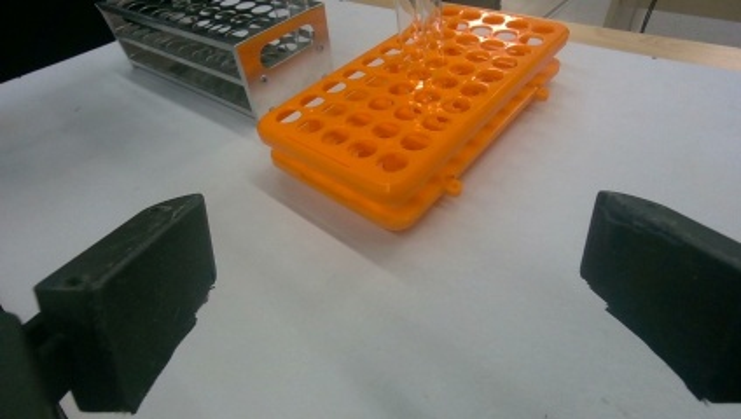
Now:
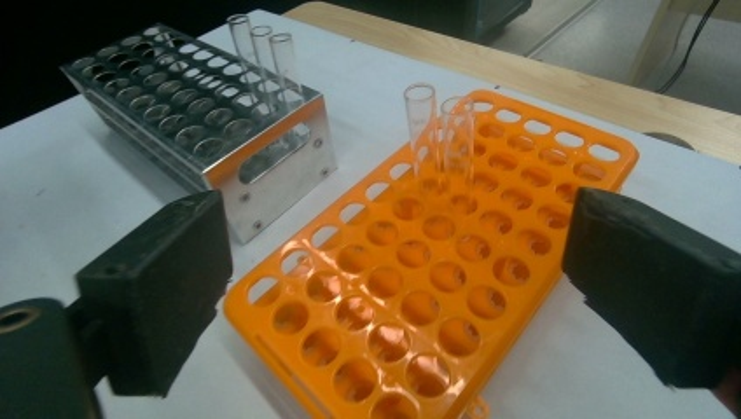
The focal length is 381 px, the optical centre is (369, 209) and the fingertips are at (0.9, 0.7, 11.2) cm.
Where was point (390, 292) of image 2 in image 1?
[385, 109]
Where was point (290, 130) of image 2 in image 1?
[300, 28]
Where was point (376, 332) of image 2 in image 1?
[376, 126]
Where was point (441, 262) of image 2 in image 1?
[421, 91]
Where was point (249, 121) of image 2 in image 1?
[266, 20]
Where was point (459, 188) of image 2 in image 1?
[434, 56]
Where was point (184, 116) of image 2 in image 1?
[212, 20]
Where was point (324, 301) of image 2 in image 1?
[336, 116]
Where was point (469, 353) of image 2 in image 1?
[442, 129]
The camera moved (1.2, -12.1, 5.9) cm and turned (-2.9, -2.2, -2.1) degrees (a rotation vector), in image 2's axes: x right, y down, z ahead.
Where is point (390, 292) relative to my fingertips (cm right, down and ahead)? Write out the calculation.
In image 1: (385, 109)
Lens distortion: small
Corrected for the turn = (385, 109) rotated by (2.9, 2.2, 2.1) degrees = (404, 89)
Parallax in y = 89 - 292 = -203 px
Pixels from centre = 89 - 209 = -120 px
Depth = (focal length × move down - pixels from centre × move ahead) / parallax = (381 × (-12.1) - (-120) × 5.9) / (-203) = (-4610.1 - (-708)) / (-203) = -3902.1 / (-203) = 19.2 cm
Right of the camera = (x - centre x) × depth / focal length = (390 - 369) × 19.2 / 381 = 1.1 cm
Down from the camera = (y - centre y) × depth / focal length = (292 - 209) × 19.2 / 381 = 4.2 cm
Offset = (right, down, depth) - fingertips = (1.1, 4.2, 19.2) - (0.9, 0.7, 11.2) = (0.2, 3.5, 8.0) cm
Between the fingers? no
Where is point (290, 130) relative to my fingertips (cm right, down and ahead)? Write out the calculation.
In image 1: (300, 28)
Lens distortion: small
Corrected for the turn = (300, 28) rotated by (2.9, 2.2, 2.1) degrees = (321, 3)
Parallax in y = 3 - 130 = -127 px
Pixels from centre = 3 - 209 = -206 px
Depth = (focal length × move down - pixels from centre × move ahead) / parallax = (381 × (-12.1) - (-206) × 5.9) / (-127) = (-4610.1 - (-1215.4)) / (-127) = -3394.7 / (-127) = 26.7 cm
Right of the camera = (x - centre x) × depth / focal length = (290 - 369) × 26.7 / 381 = -5.5 cm
Down from the camera = (y - centre y) × depth / focal length = (130 - 209) × 26.7 / 381 = -5.5 cm
Offset = (right, down, depth) - fingertips = (-5.5, -5.5, 26.7) - (0.9, 0.7, 11.2) = (-6.4, -6.2, 15.5) cm
Between the fingers? no
